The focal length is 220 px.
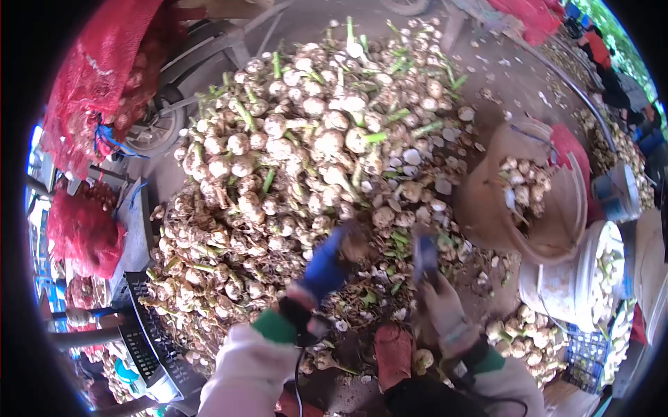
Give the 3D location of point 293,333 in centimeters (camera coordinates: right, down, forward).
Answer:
(-9.8, 19.2, 30.1)

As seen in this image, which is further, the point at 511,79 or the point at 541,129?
the point at 511,79

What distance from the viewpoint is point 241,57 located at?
45.3 centimetres

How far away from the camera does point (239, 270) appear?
1.673 ft

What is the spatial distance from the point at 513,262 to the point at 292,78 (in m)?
0.82

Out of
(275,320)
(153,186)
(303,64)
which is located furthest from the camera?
(153,186)

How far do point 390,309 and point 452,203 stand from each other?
0.33 metres

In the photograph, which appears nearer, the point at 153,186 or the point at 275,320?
the point at 275,320

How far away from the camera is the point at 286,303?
31.9 cm

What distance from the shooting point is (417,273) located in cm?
41.1

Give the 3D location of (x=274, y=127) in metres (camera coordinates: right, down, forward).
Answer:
(-0.165, -0.183, 0.400)

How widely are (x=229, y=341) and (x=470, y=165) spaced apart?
72.6cm

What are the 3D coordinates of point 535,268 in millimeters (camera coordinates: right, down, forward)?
(490, 143, 407)

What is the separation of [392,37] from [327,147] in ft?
2.16

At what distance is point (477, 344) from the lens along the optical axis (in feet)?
0.89

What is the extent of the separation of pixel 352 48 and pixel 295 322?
0.72 metres

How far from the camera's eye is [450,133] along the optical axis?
0.61m

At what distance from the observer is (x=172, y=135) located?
2.060 ft

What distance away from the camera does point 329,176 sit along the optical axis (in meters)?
0.50

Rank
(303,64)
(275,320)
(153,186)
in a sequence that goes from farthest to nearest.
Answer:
(153,186)
(303,64)
(275,320)

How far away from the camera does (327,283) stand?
357 millimetres

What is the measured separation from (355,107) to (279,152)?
0.20 metres

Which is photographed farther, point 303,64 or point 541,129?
point 303,64
